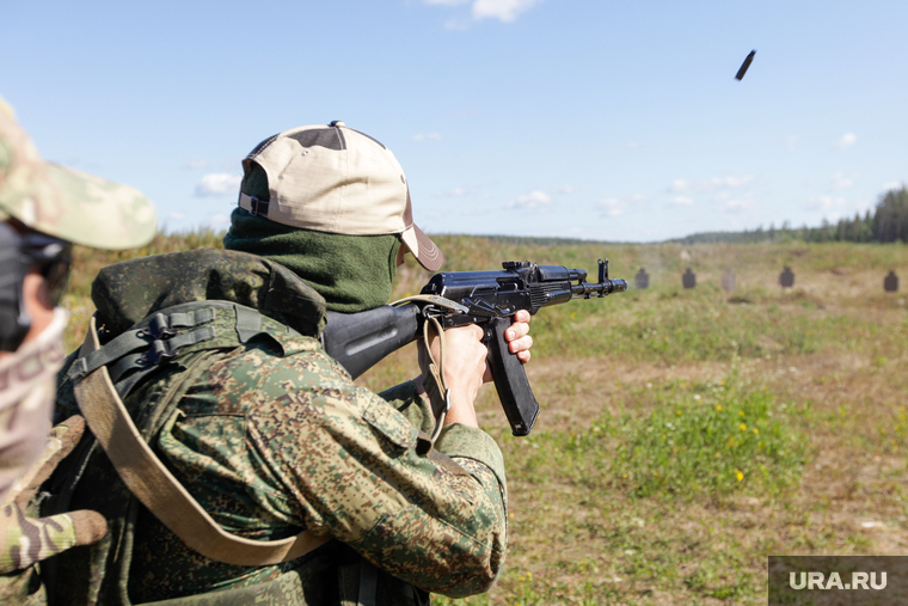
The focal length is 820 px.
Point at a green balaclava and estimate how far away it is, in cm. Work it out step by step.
Pixel: (318, 253)
Edge pixels: (233, 213), (390, 288)
Span in the image = sqrt((390 - 233)^2 + (288 - 213)^2) = 174 px
Physical span: about 18.6 cm
Distance from the camera = focal length * physical span / span in the image = 820 * 18.6 / 174 = 87.7 cm
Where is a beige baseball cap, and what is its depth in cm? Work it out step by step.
Pixel: (337, 185)
Edge pixels: (251, 152), (442, 255)
Span in the image = sqrt((442 - 251)^2 + (255 - 152)^2) = 217 px
Physical span: about 23.0 cm
Distance from the camera = focal length * physical span / span in the image = 820 * 23.0 / 217 = 86.9 cm
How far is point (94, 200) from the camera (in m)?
0.527
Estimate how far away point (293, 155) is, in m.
0.867
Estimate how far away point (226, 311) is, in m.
0.747
